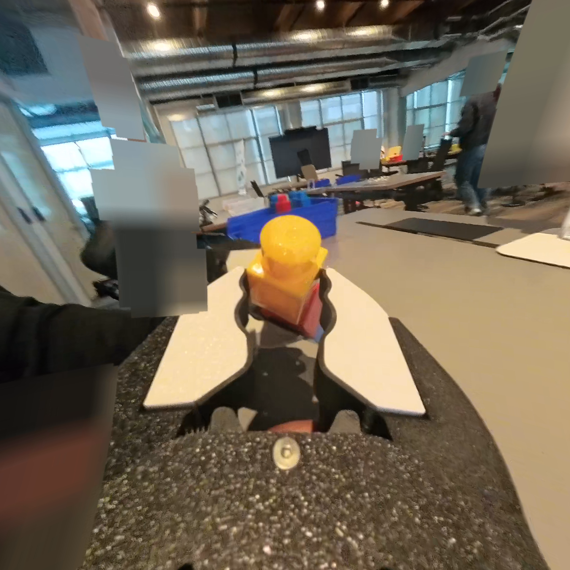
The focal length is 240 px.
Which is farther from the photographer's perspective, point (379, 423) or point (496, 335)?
point (496, 335)

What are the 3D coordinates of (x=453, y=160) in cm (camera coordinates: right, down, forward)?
(253.2, -187.9, 360.0)

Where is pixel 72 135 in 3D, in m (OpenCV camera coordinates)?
(-3.656, -2.564, 4.111)

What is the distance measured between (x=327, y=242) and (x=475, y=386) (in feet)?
1.675

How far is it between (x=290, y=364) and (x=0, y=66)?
4849 mm

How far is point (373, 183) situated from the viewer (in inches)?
112.29

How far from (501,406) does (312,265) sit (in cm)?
19.3

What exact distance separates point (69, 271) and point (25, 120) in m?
2.127

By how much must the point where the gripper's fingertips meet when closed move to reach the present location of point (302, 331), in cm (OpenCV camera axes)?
(1.2, 4.1, 1.6)

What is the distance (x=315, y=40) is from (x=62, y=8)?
11.534 feet

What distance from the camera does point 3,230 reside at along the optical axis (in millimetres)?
2157

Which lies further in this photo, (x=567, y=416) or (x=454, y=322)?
(x=454, y=322)

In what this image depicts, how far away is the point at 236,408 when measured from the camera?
7.5 centimetres

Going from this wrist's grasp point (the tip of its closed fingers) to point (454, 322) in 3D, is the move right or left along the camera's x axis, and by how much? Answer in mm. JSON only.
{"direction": "right", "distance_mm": 195}

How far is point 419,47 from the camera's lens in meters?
4.938

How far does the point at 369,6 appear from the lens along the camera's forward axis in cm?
379.1

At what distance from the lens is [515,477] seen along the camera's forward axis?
143 mm

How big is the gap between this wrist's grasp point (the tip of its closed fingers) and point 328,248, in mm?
494

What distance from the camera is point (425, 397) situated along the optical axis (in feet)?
0.207

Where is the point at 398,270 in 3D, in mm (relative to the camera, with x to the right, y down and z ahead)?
(202, -27, 426)

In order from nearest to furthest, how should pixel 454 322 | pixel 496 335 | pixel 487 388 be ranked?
pixel 487 388
pixel 496 335
pixel 454 322

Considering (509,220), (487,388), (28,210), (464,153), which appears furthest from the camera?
(464,153)

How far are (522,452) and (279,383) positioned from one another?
0.605ft

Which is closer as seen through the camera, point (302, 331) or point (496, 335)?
point (302, 331)

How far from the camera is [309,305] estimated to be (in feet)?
0.487

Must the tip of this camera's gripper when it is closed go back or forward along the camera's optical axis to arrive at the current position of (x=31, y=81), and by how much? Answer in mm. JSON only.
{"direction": "forward", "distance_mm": 2878}

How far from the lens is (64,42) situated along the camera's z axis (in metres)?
2.994
